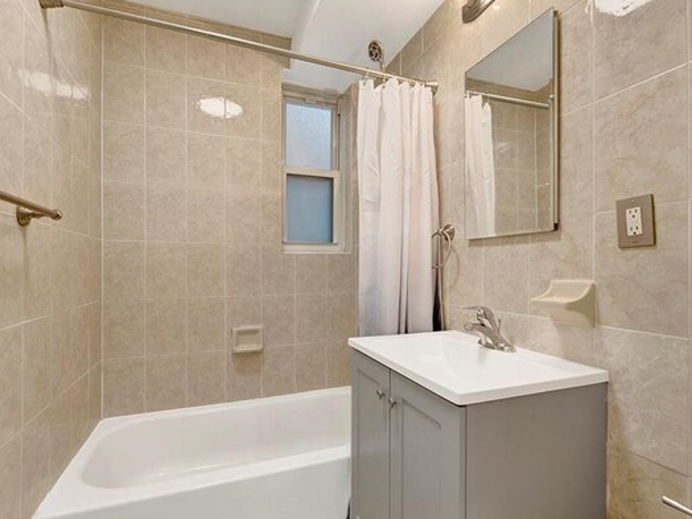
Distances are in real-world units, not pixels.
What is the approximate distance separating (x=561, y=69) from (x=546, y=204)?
1.41ft

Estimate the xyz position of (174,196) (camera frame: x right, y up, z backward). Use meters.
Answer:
(-0.95, 0.35, -1.90)

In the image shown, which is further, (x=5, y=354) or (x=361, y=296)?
(x=361, y=296)

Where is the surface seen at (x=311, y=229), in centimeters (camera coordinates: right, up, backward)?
(-24, 20, -234)

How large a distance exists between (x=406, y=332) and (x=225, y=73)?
1.78 m

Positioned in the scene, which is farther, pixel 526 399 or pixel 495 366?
pixel 495 366

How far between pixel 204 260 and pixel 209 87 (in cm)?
100

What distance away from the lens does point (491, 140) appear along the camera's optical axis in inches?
55.4

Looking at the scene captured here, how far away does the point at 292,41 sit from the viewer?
217 centimetres

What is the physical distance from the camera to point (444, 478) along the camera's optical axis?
82cm

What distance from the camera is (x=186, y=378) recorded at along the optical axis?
1.91 meters

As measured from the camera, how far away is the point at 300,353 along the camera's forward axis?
84.6 inches

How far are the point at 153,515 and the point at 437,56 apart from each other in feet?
7.43

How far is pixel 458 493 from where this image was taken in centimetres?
78

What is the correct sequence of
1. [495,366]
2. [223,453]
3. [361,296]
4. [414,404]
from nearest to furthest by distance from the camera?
[414,404], [495,366], [361,296], [223,453]

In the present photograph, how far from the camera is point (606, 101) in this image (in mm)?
992

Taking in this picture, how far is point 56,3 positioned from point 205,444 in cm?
203

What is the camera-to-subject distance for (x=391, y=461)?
1054 mm

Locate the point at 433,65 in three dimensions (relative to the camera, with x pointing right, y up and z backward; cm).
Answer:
(44, 97, -175)

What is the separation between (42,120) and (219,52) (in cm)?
119

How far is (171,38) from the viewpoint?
6.25 ft

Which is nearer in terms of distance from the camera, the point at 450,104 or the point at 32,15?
the point at 32,15

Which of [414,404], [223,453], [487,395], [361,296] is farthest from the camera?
[223,453]
